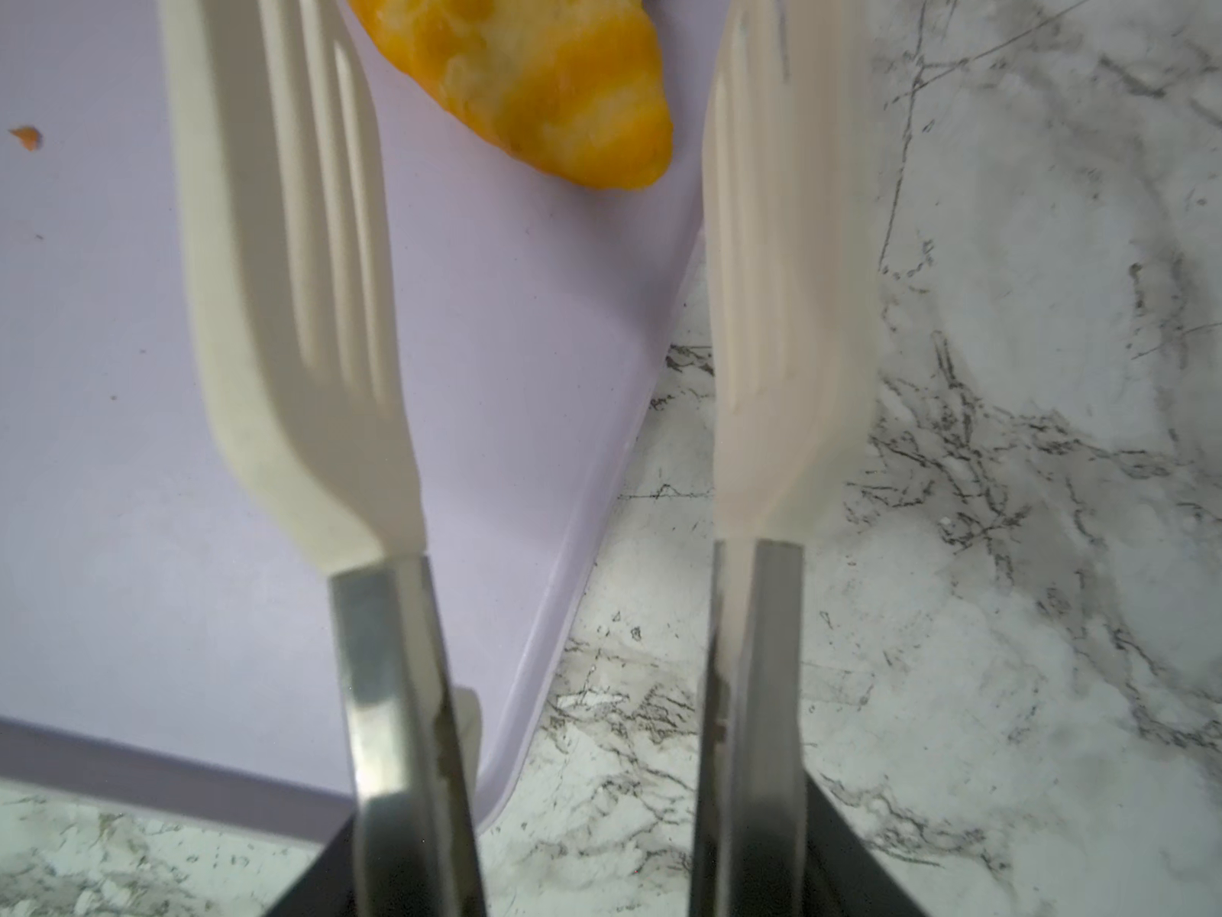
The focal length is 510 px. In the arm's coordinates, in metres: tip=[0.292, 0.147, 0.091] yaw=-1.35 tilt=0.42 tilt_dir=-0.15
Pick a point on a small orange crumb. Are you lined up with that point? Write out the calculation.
Small orange crumb: at (26, 138)
Going straight down, the gripper lands at: (559, 594)
Offset right in the picture ≈ -0.138 m
Offset up in the picture ≈ 0.122 m
Picture right, in the arm's axes = (cos(yaw), sin(yaw)) = (cos(-1.35), sin(-1.35)) = (0.219, -0.976)
Picture up, in the arm's axes = (-sin(yaw), cos(yaw)) = (0.976, 0.219)
Move = offset right × picture right + offset up × picture up = -0.138 × (0.219, -0.976) + 0.122 × (0.976, 0.219) = (0.089, 0.161) m
Target = tip + move = (0.292, 0.147) + (0.089, 0.161) = (0.381, 0.308) m
Distance to move = √(0.089² + 0.161²) = 0.184 m
Lined up (within 0.02 m)? 0.184 ≥ 0.02, so no
